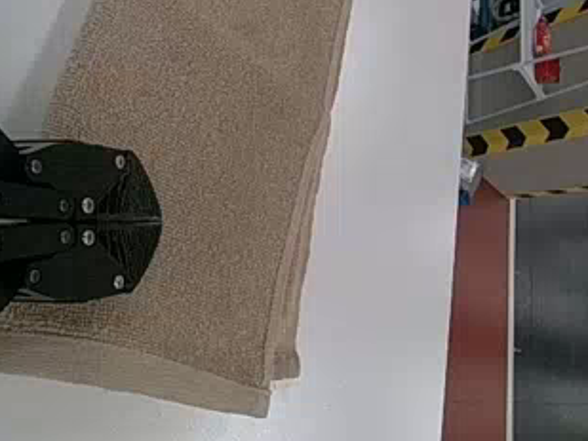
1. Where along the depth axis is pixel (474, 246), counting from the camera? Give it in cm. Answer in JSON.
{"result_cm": 242.2}
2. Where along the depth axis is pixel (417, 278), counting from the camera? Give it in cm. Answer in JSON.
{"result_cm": 38.1}
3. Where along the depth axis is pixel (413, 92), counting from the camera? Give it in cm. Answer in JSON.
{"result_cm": 41.5}
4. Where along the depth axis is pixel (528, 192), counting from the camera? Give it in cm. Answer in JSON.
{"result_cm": 269.2}
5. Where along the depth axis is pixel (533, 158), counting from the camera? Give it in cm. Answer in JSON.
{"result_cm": 225.3}
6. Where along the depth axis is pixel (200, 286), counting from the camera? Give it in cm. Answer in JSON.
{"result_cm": 22.4}
